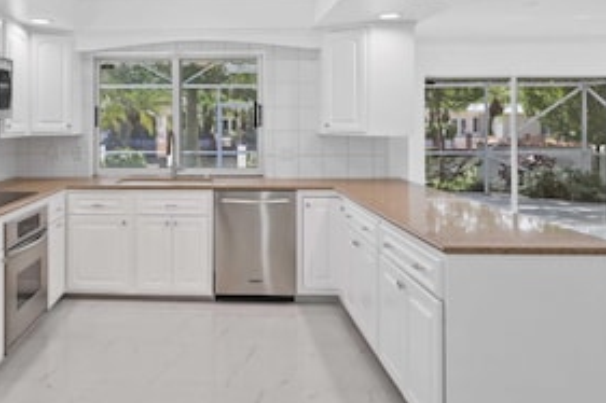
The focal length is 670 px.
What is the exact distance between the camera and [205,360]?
3828 millimetres

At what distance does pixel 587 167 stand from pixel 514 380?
22.9ft

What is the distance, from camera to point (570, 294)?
2790 millimetres

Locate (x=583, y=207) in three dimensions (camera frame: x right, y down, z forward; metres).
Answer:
(3.43, 0.02, 9.30)

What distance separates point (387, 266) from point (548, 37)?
237 inches

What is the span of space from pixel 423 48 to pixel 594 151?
2.51 m

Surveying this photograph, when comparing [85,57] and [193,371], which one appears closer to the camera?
[193,371]

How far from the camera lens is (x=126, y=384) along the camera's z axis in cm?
342

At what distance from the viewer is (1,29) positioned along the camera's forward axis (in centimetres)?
398

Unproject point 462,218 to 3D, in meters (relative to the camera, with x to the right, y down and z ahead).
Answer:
(0.73, 0.07, 3.44)

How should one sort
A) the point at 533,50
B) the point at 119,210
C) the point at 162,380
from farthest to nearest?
the point at 533,50
the point at 119,210
the point at 162,380

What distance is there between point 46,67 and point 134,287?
1.83 meters

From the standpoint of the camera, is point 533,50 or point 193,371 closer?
point 193,371

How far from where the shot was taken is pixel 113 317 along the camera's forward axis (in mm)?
4523

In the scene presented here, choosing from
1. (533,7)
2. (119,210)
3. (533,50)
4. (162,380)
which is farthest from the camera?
(533,50)

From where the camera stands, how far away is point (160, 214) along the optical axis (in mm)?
4934

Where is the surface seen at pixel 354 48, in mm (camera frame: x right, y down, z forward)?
(374, -1181, 5166)

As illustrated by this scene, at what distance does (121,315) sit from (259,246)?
1133mm

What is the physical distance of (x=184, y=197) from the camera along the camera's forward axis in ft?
16.2

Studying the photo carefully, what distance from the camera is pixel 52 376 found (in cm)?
345

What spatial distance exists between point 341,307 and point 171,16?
260 centimetres

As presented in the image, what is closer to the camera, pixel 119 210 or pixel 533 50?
pixel 119 210

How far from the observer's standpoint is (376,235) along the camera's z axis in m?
3.79
